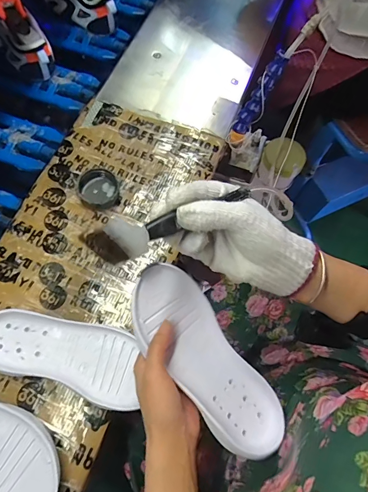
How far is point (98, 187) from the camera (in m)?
0.515
